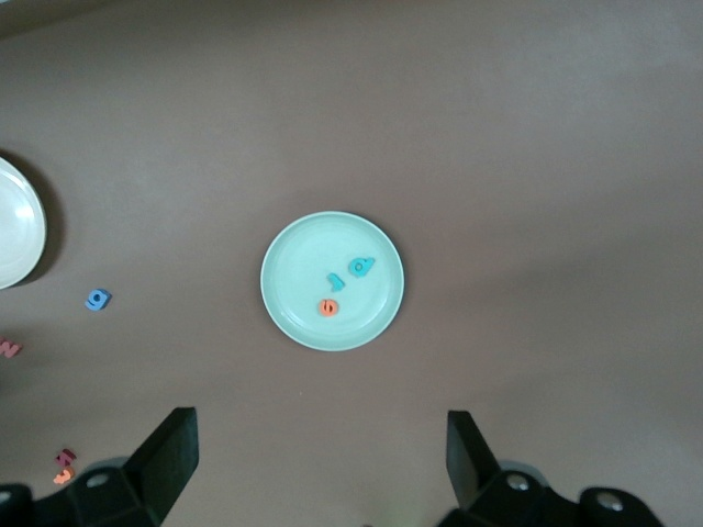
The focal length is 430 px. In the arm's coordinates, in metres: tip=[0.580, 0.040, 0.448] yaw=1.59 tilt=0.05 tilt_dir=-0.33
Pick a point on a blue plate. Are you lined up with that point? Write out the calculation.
Blue plate: at (333, 257)
Going straight down, the gripper lands at: (349, 255)
Gap right in the image ≈ -0.023 m
Gap up in the image ≈ -0.004 m
Image right, in the arm's axes = (cos(yaw), sin(yaw)) = (cos(1.59), sin(1.59)) = (-0.019, 1.000)
Image up, in the arm's axes = (-sin(yaw), cos(yaw)) = (-1.000, -0.019)
Move = gap right × image right + gap up × image up = -0.023 × (-0.019, 1.000) + (-0.004) × (-1.000, -0.019) = (0.004, -0.023) m
Target = tip + move = (0.580, 0.040) + (0.004, -0.023) = (0.584, 0.017) m
Length of the move = √(0.004² + (-0.023)²) = 0.023 m
Lined up (within 0.02 m)? 0.023 ≥ 0.02, so no
